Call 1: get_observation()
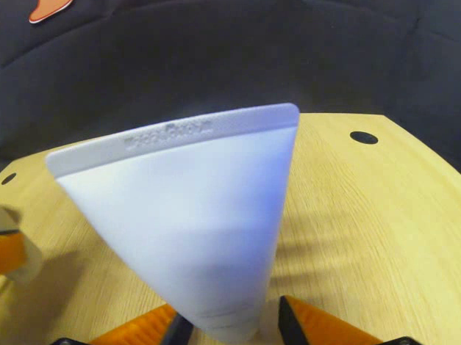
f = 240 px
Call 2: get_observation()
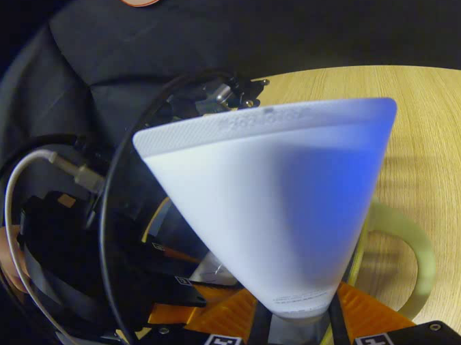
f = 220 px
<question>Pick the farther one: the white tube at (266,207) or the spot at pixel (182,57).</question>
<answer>spot at pixel (182,57)</answer>
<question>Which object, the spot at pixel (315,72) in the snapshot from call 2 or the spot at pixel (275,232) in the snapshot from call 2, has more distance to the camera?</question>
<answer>spot at pixel (315,72) in the snapshot from call 2</answer>
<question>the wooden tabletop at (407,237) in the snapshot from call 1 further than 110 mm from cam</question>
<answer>Yes.</answer>
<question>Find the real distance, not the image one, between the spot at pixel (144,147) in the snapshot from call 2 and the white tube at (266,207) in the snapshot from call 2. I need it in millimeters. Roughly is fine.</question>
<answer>36</answer>
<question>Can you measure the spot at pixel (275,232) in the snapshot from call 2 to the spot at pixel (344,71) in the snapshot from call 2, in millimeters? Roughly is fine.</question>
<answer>476</answer>
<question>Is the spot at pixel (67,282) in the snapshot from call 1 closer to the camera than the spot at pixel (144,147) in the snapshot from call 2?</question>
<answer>No.</answer>
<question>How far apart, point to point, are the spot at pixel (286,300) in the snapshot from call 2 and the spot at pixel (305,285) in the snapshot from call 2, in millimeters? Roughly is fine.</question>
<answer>21</answer>
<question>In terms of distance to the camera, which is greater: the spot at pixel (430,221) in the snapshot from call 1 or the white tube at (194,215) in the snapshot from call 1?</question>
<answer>spot at pixel (430,221) in the snapshot from call 1</answer>
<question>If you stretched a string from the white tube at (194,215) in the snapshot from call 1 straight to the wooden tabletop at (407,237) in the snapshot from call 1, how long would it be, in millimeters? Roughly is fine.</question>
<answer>236</answer>
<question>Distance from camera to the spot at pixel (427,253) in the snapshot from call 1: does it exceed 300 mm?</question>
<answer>No.</answer>
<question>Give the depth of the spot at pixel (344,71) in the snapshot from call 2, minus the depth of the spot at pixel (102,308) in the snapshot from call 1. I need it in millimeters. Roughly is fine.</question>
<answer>227</answer>
